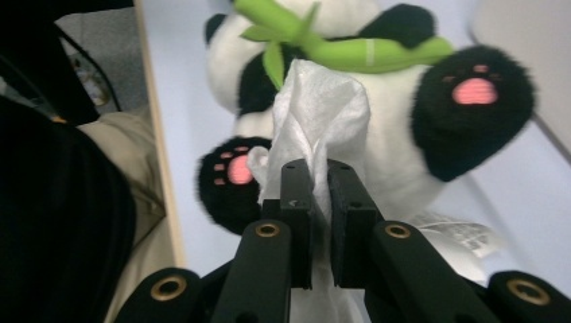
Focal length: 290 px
Question: What's the depth of the point at (404, 144) in this frame, in mm?
Answer: 142 millimeters.

Question: Depth of the limp tissue at (323, 112) from the viewer, in mm?
Answer: 117 millimeters.

Question: Distance from camera to the point at (481, 77): does it exceed 90 millimeters?
Answer: Yes.

Question: How far into the scene is the point at (399, 250), counting from the camera, in mm?
Answer: 63 millimeters.

Question: Between the point at (517, 218) and the point at (489, 42), which is nearer the lens?
Answer: The point at (517, 218).

Question: dist the point at (186, 96) to the point at (404, 144), in mm?
Answer: 227 millimeters.

